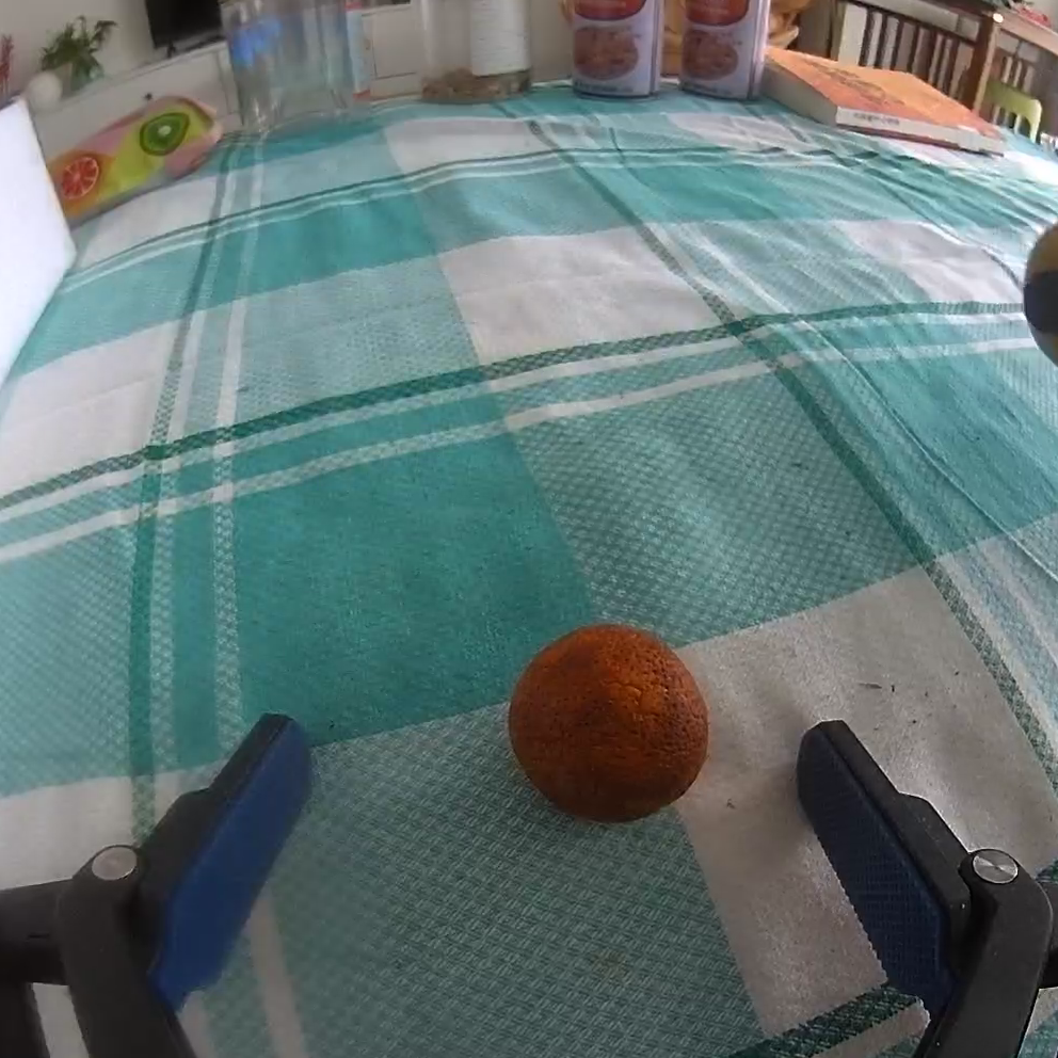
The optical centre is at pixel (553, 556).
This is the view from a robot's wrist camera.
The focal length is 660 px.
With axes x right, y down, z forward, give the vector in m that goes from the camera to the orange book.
(0.212, -0.333, 0.364)
